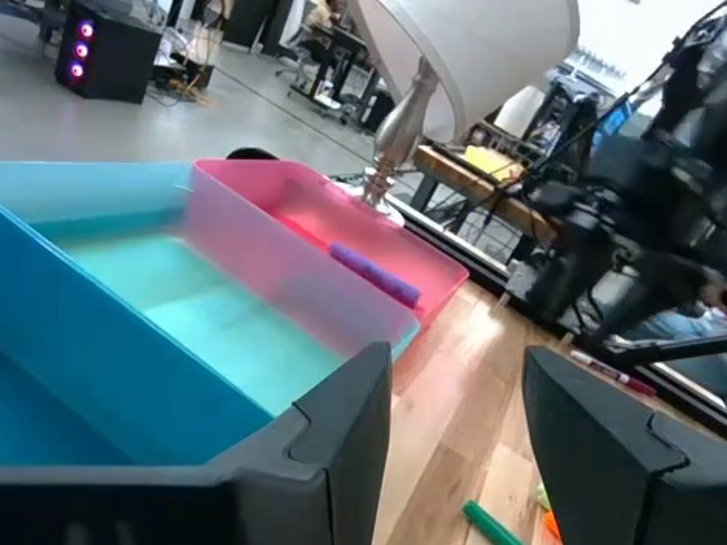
[request] Depth to the green marker at (491, 528), please.
1. 0.323 meters
2. 0.646 meters
[reply] 1
[request] Compute the lateral displacement of the green marker at (491, 528) from the center of the fingertips.
1. 0.035 meters left
2. 0.035 meters right
[reply] 2
[request] image from the wrist: is it up or down to get on the green marker at (491, 528)
1. down
2. up
[reply] 1
